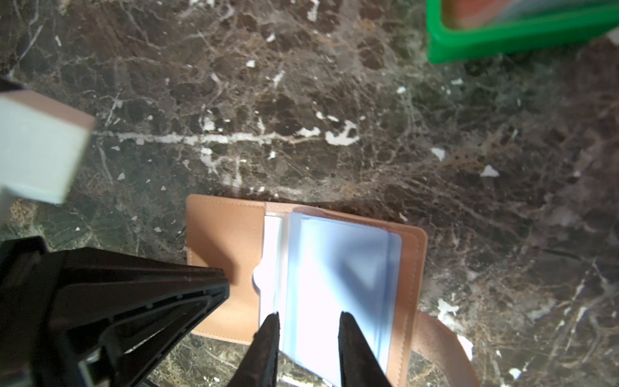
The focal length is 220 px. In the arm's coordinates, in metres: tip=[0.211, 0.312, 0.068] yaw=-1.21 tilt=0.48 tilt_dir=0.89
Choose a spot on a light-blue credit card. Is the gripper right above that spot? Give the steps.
Light-blue credit card: at (338, 268)
Where the gripper would land: (326, 277)
Offset right in the image ≈ 0.008 m
Offset up in the image ≈ 0.007 m
Image right, in the arm's axes = (cos(yaw), sin(yaw)) = (cos(-1.21), sin(-1.21)) = (0.353, -0.936)
Image up, in the arm's axes = (-sin(yaw), cos(yaw)) = (0.936, 0.353)
Move = offset right × image right + offset up × image up = 0.008 × (0.353, -0.936) + 0.007 × (0.936, 0.353) = (0.009, -0.005) m
New position = tip + move = (0.211, 0.312) + (0.009, -0.005) = (0.220, 0.307) m
Distance to move = √(0.009² + (-0.005)²) = 0.010 m
Lined up (within 0.02 m)? 0.010 < 0.02, so yes
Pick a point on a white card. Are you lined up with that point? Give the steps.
White card: at (269, 254)
Where the gripper would land: (326, 277)
Offset right in the image ≈ -0.042 m
Offset up in the image ≈ 0.011 m
Image right, in the arm's axes = (cos(yaw), sin(yaw)) = (cos(-1.21), sin(-1.21)) = (0.353, -0.936)
Image up, in the arm's axes = (-sin(yaw), cos(yaw)) = (0.936, 0.353)
Move = offset right × image right + offset up × image up = -0.042 × (0.353, -0.936) + 0.011 × (0.936, 0.353) = (-0.005, 0.043) m
New position = tip + move = (0.211, 0.312) + (-0.005, 0.043) = (0.206, 0.355) m
Distance to move = √((-0.005)² + 0.043²) = 0.043 m
Lined up (within 0.02 m)? 0.043 ≥ 0.02, so no
